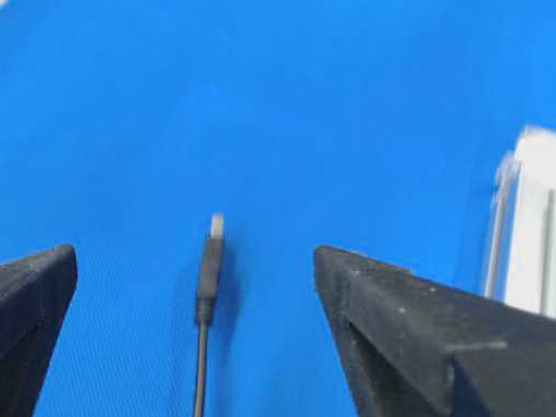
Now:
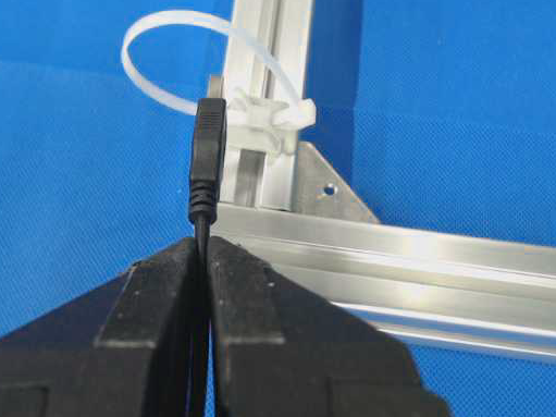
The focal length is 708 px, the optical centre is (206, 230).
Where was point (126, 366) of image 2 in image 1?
on the gripper
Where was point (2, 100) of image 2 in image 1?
out of view
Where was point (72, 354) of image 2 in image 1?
on the gripper
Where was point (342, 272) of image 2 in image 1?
out of view
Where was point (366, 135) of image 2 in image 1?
out of view
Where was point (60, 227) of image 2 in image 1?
out of view
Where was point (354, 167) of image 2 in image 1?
out of view
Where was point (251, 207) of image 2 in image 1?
out of view
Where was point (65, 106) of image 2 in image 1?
out of view
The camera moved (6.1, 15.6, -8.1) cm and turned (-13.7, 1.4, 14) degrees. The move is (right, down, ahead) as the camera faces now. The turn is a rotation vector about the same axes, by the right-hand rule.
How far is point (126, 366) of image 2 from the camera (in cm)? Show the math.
In image 1: it moves with the camera, so can't triangulate
Depth ≈ 7.7 cm
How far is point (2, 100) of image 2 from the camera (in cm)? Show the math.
In image 1: out of view, so can't triangulate
Depth ≈ 28.0 cm
